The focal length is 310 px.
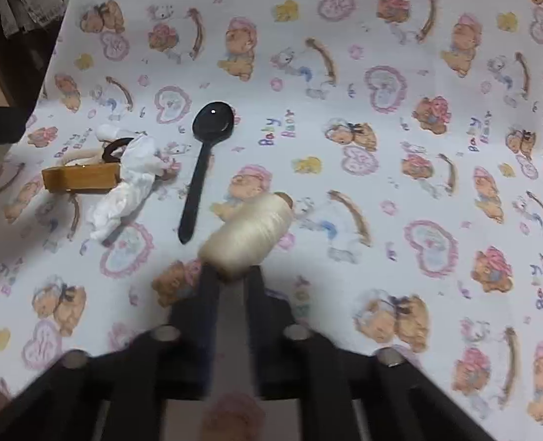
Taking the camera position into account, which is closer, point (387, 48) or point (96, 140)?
point (387, 48)

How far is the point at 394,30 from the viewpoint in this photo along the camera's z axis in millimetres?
166

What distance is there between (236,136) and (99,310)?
5.62 inches

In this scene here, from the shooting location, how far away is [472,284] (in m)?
0.136

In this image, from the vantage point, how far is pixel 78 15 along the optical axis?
15.3cm

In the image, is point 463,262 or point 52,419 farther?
point 463,262

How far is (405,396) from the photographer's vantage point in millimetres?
59

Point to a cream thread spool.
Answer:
(250, 231)

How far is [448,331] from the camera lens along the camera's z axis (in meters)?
0.122

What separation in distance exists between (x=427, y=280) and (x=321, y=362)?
9.6 centimetres

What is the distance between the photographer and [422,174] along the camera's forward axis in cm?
18.2

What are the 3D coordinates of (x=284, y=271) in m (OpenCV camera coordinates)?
(0.007, 0.024, 0.145)

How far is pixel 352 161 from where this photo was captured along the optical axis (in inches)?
7.47

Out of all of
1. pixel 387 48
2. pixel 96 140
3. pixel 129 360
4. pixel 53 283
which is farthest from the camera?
pixel 96 140

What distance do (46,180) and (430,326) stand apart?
248 millimetres

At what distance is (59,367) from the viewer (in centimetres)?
5.7

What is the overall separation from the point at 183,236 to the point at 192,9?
15.5 centimetres

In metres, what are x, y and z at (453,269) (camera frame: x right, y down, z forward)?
(0.099, 0.028, 0.142)
